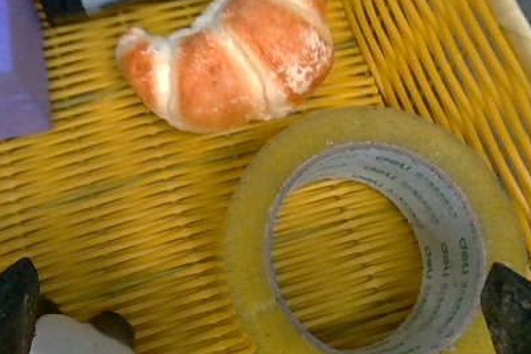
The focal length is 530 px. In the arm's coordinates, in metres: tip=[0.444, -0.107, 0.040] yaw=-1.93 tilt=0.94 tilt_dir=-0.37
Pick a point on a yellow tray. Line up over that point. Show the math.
Yellow tray: pixel (114, 199)
Going straight down, the gripper lands at: (220, 352)
Offset right in the image ≈ -0.049 m
Offset up in the image ≈ 0.064 m
Image right, in the arm's axes = (cos(yaw), sin(yaw)) = (cos(-1.93), sin(-1.93)) = (-0.352, -0.936)
Image up, in the arm's axes = (-sin(yaw), cos(yaw)) = (0.936, -0.352)
Move = offset right × image right + offset up × image up = -0.049 × (-0.352, -0.936) + 0.064 × (0.936, -0.352) = (0.077, 0.023) m
Target = tip + move = (0.444, -0.107) + (0.077, 0.023) = (0.521, -0.084) m
Distance to move = √(0.077² + 0.023²) = 0.080 m
Already lined up (within 0.02 m)? 0.080 ≥ 0.02, so no
